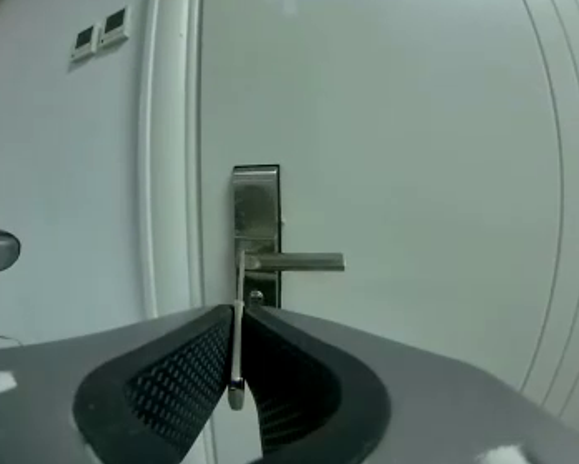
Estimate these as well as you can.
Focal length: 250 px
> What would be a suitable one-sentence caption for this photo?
A robotic gripper holds a thin object in front of a closed, pale door.
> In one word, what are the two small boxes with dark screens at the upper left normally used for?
Control
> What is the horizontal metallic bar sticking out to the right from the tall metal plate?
A door handle
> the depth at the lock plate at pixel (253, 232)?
0.352 meters
